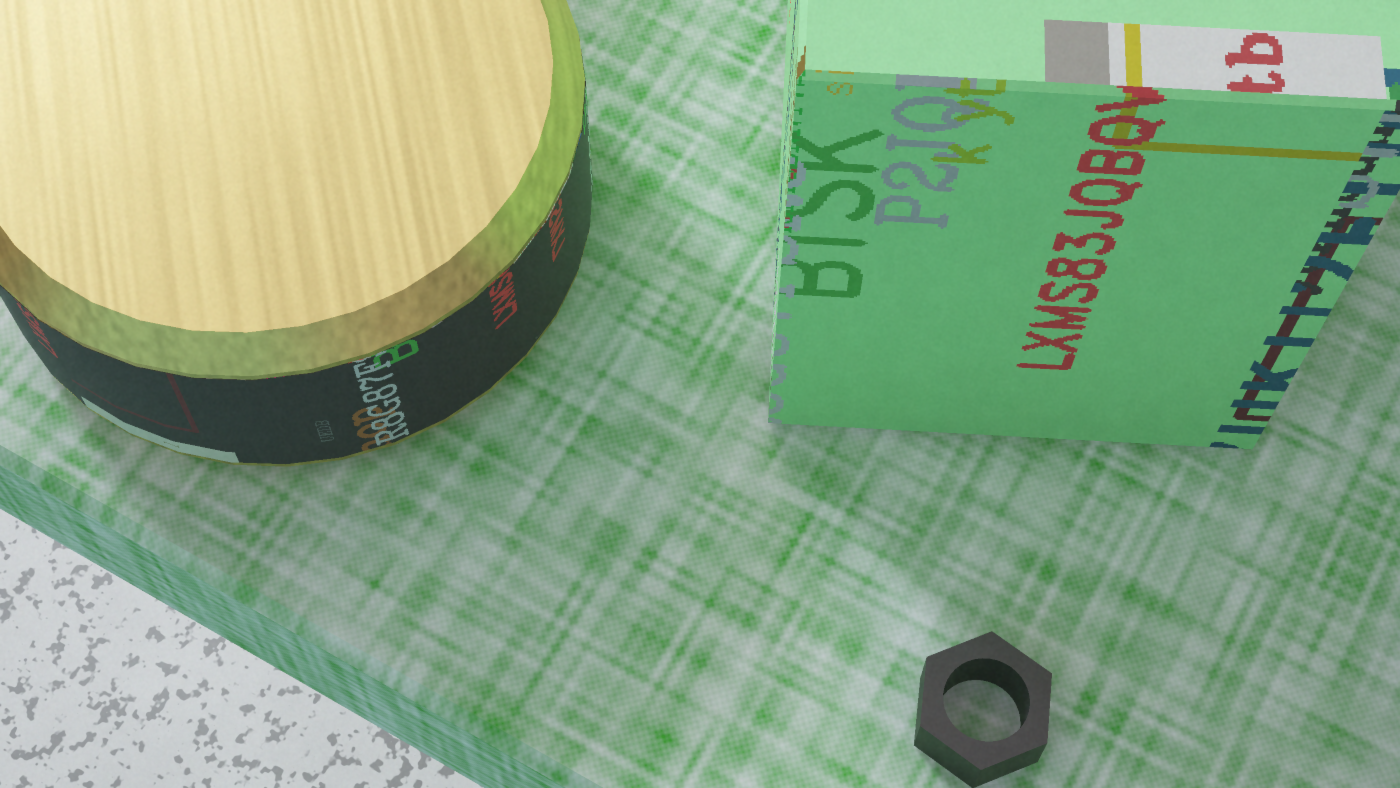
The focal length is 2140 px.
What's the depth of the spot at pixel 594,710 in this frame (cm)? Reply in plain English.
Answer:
27.8 cm from the camera.
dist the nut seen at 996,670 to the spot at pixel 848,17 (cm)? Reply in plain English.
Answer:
Best guess: 9.4 cm.
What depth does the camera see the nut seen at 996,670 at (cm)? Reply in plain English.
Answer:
27.6 cm or so.
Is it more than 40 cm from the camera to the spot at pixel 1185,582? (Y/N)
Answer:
N.
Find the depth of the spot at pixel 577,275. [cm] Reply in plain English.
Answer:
About 30.7 cm from the camera.
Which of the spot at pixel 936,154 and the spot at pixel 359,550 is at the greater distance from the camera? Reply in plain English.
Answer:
Probably the spot at pixel 359,550.
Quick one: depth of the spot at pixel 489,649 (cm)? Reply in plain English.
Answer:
About 28.2 cm.
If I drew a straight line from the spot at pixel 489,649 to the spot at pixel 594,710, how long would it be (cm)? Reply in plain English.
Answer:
1.6 cm
